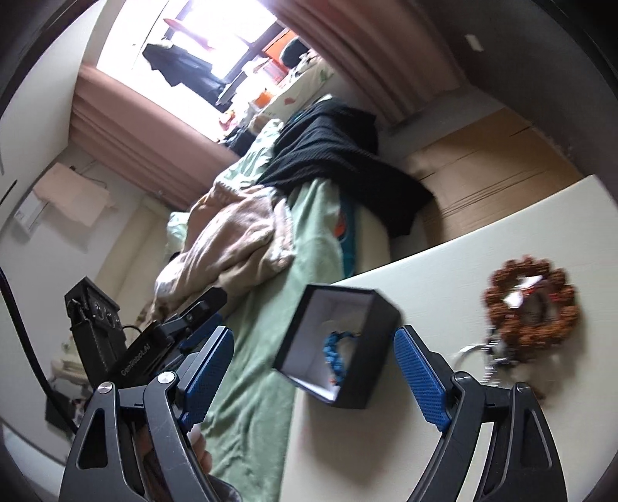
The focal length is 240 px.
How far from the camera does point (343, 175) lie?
0.623 meters

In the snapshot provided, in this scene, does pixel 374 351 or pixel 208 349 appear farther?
pixel 374 351

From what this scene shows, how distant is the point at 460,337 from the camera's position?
18.1cm

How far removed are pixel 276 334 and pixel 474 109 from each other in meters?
1.386

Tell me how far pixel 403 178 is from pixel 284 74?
5.978ft

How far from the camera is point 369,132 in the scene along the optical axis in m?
0.952

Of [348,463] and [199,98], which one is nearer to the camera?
[348,463]

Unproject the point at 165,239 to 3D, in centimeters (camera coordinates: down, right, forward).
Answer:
(-25.3, -145.4, 201.8)

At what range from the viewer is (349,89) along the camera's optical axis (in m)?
1.130

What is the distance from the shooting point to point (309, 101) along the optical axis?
128.3cm

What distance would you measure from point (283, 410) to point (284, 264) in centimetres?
26.7

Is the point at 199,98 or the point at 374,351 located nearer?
the point at 374,351

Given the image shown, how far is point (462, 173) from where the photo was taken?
77.1cm

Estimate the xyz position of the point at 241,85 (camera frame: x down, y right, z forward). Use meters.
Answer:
(-1.299, -0.508, 1.298)

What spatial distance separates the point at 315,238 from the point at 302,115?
0.901 m

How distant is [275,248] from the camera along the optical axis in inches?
18.85

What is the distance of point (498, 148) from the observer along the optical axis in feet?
2.174

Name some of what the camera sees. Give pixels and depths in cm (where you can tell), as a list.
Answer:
- brown beaded bracelet [532,304]
- tabletop [482,239]: 20.4 cm
- jewelry box [370,370]: 20.9 cm
